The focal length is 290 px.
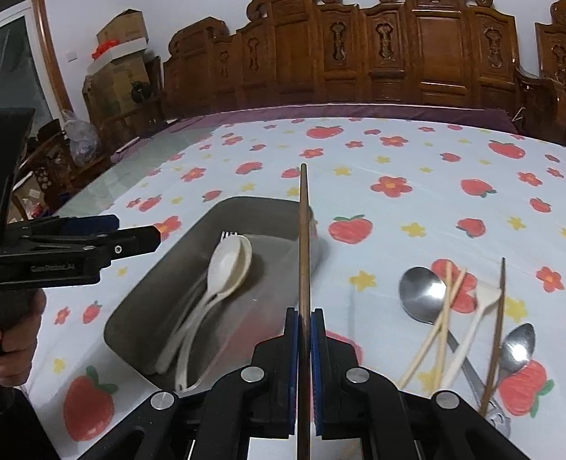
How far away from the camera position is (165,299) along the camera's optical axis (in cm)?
27.0

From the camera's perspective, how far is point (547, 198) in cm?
28.2

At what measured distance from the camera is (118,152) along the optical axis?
149.9 centimetres

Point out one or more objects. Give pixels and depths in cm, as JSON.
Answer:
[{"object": "white plastic fork", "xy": [479, 305], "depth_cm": 18.4}, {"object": "brown chopstick", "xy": [303, 250], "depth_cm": 14.7}, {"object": "grey metal tray", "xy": [155, 287], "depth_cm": 25.9}]

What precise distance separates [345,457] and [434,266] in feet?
0.629

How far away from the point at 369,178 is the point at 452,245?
176mm

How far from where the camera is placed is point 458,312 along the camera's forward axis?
0.204 m

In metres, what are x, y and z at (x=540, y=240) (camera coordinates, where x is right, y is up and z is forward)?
(0.295, -0.007, 0.232)

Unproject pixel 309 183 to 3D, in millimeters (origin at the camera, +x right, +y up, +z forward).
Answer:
(40, 69, 427)

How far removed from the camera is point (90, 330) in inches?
11.02

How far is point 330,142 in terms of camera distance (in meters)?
0.545

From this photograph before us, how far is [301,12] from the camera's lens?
1.140 m

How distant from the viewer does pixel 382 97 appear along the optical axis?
1.140m

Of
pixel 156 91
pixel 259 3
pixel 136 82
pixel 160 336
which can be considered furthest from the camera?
pixel 156 91

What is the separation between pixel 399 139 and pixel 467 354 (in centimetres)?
43.5

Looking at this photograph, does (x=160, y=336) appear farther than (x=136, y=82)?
No

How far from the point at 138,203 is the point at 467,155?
2.048 feet

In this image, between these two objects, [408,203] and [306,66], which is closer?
[408,203]
